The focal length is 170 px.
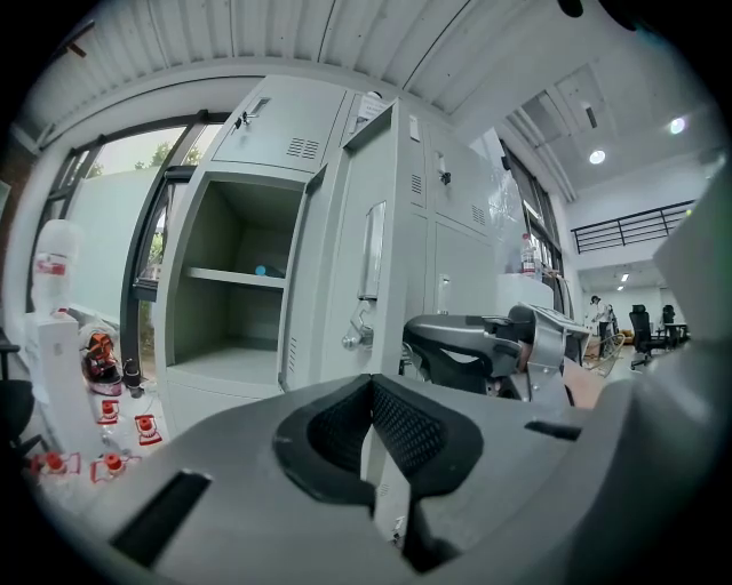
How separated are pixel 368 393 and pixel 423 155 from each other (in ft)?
2.086

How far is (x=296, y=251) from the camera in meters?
0.310

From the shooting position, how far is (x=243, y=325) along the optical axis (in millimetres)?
597

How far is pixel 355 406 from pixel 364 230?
14.2 centimetres

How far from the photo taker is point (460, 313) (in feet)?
1.468

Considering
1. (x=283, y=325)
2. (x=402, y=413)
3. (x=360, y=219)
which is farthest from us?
(x=283, y=325)

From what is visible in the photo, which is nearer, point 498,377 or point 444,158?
point 498,377

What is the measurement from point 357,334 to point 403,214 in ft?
0.340

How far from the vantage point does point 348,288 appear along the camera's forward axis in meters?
0.169

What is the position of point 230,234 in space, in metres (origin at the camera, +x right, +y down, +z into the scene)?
(-0.471, -0.196, 0.489)

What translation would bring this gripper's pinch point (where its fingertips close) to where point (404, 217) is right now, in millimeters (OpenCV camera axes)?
(22, -113, 21)

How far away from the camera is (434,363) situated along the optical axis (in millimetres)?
165

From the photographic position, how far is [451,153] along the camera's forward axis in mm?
507

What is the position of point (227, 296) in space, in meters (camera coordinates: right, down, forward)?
(-0.533, 0.019, 0.552)

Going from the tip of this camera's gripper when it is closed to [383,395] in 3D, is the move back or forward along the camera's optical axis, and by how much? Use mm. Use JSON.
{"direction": "back", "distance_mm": 20}

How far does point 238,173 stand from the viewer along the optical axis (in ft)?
0.902

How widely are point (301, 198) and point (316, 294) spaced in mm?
313

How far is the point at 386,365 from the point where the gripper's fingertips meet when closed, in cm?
1.2

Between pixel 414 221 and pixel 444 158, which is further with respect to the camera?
pixel 444 158

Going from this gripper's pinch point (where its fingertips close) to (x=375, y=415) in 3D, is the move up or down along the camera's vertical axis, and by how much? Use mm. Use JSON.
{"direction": "down", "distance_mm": 25}

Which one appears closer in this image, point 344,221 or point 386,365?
point 386,365

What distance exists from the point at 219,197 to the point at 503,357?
25.22 inches

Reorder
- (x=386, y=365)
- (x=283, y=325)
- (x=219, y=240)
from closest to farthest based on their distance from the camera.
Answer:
(x=386, y=365)
(x=283, y=325)
(x=219, y=240)

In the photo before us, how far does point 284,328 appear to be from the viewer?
29.4 centimetres

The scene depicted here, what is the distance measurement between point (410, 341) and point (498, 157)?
277.8cm

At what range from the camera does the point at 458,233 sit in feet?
1.534

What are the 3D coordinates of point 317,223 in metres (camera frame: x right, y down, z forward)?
(-0.074, -0.102, 0.243)
